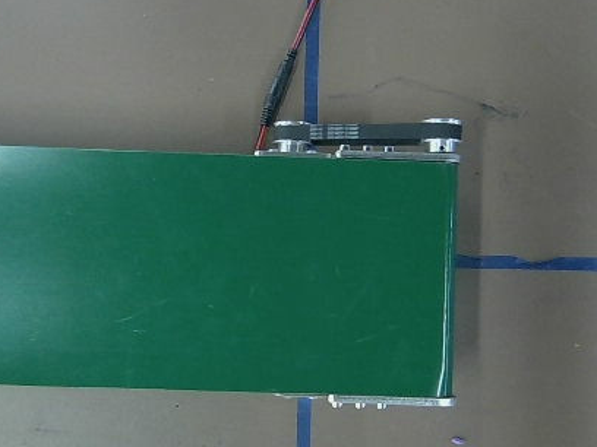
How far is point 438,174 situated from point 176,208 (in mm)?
168

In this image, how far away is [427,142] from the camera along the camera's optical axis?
44.0 centimetres

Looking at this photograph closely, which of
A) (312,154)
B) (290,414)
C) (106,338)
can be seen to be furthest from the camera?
(290,414)

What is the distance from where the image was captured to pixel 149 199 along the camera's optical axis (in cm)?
42.4

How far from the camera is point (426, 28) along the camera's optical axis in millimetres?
513

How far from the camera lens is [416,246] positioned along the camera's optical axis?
0.43 metres

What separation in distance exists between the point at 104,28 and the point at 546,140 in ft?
1.11

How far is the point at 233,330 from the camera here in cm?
42.3

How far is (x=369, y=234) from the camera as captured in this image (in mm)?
431

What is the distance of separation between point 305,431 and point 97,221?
215 millimetres

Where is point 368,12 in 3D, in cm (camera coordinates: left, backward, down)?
(-5.2, -51.1, -15.8)

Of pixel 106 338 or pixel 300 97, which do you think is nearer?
pixel 106 338

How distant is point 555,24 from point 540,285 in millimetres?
198

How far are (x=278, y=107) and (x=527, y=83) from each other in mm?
188

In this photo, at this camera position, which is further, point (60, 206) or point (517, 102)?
point (517, 102)

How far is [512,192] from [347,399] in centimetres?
20.4

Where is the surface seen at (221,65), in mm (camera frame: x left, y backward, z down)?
(57, -502, -118)

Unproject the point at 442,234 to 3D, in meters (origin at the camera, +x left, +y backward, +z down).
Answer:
(-0.092, -0.434, 0.007)

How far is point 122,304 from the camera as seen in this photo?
42.0 centimetres

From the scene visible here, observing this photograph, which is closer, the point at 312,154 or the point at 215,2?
the point at 312,154

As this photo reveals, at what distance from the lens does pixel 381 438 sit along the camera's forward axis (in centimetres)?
49.7

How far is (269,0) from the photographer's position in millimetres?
507

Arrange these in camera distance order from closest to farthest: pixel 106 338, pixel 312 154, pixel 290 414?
pixel 106 338 < pixel 312 154 < pixel 290 414
